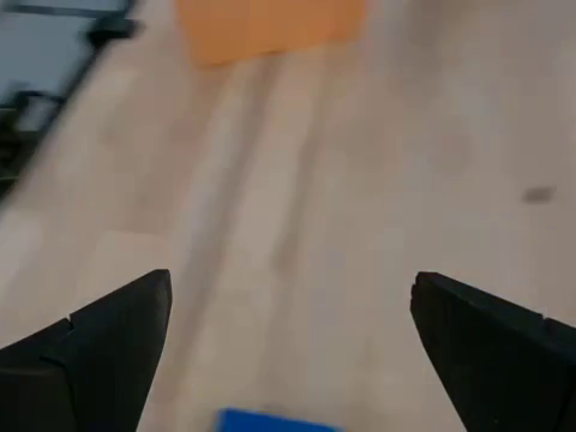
How far away from the viewer does pixel column 517, row 208 sit? Tell me briefly.
Roughly 27.5 centimetres.

How far from the camera would you say pixel column 298, row 46 is? Tell me briefly.
Roughly 37.0 centimetres.

Work out how far pixel column 526, row 69 is from pixel column 298, row 46. Tell me briefly.
Just about 19.8 centimetres.

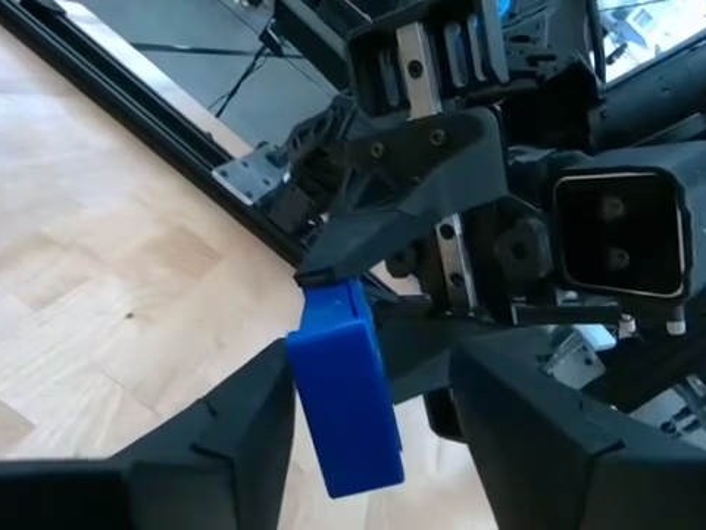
How far away from the viewer does pixel column 283, row 209 sit? Tell me briefly.
Roughly 46.9 centimetres.

How far from the camera would you say pixel column 559, row 439 is? Tell me briefly.
Roughly 6.6 centimetres.

Work out how far pixel column 25, row 276 is from pixel column 412, row 339. Tell me briefly.
Just about 22.7 centimetres.

